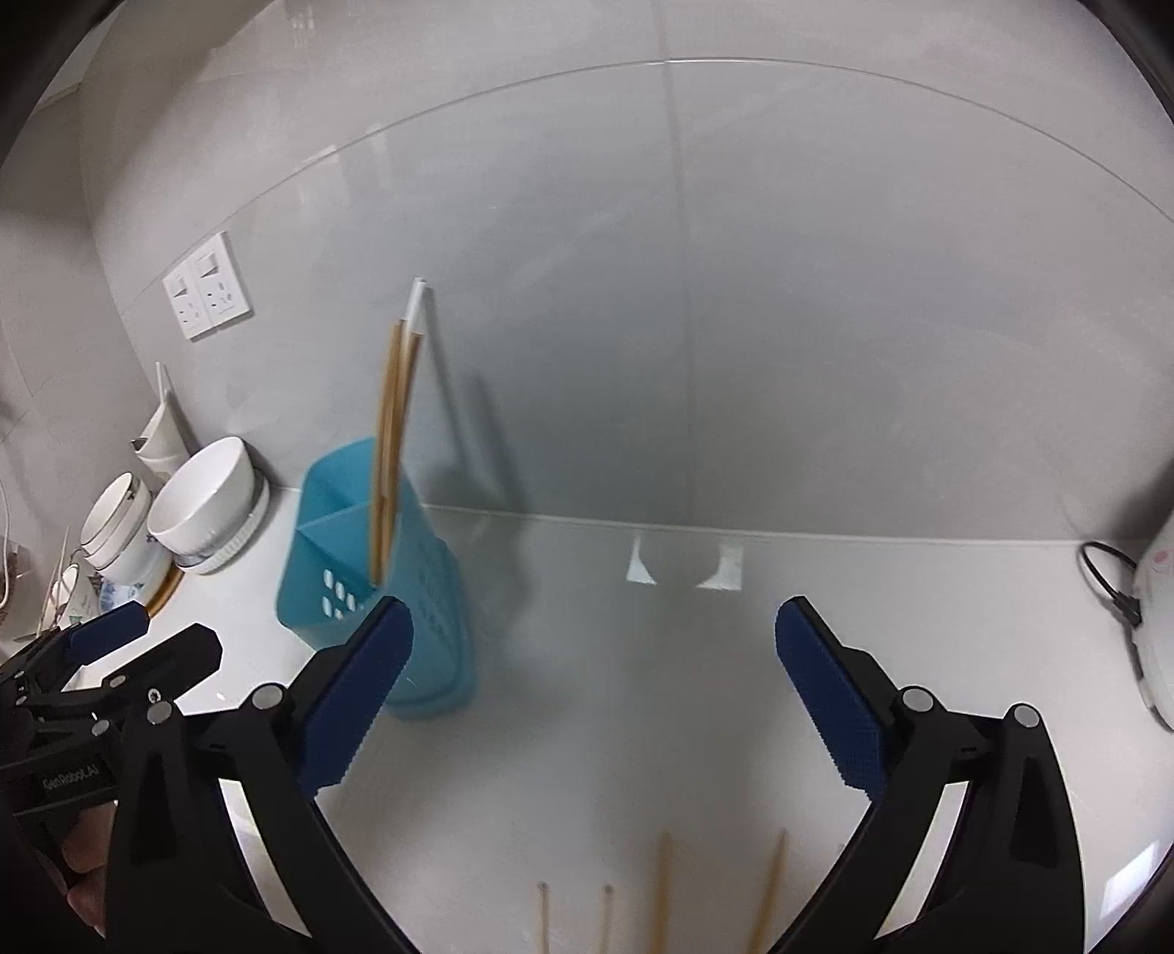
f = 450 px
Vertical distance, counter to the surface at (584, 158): 28.7 cm.
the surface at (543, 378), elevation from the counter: 14.4 cm.
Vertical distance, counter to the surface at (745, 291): 20.5 cm.
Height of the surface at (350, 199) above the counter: 30.0 cm.
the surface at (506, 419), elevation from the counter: 10.8 cm.
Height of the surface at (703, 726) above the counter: 0.0 cm.
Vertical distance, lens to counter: 29.2 cm.
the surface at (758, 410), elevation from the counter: 12.2 cm.
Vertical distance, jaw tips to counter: 17.9 cm.
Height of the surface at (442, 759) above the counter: 0.0 cm.
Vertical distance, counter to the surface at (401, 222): 27.1 cm.
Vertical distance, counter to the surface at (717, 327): 18.1 cm.
